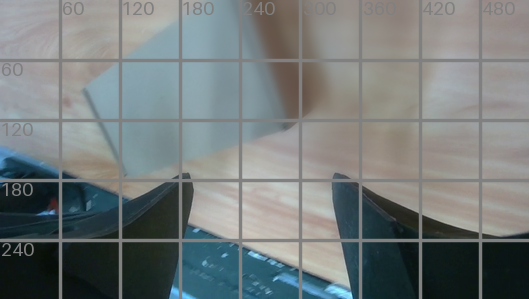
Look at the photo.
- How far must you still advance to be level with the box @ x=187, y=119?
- 2.5 inches
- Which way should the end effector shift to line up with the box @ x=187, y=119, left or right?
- Left
